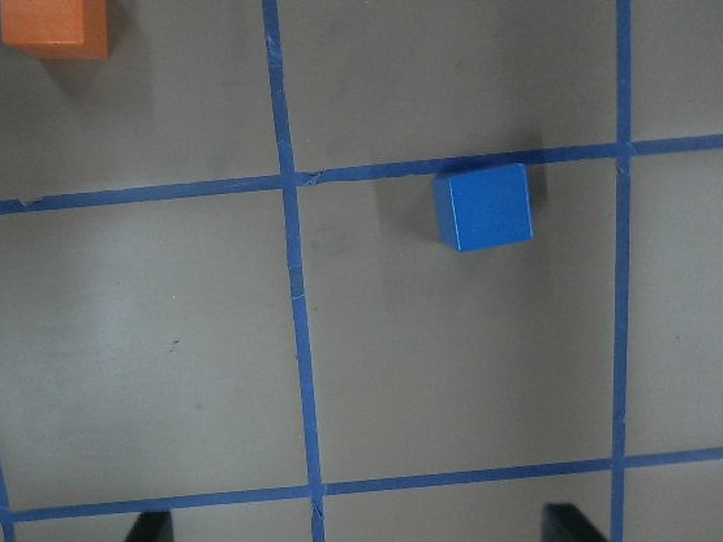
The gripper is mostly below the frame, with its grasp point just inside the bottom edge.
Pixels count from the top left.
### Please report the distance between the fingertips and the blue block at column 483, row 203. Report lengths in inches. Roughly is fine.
The fingertips are 11 inches from the blue block at column 483, row 203.

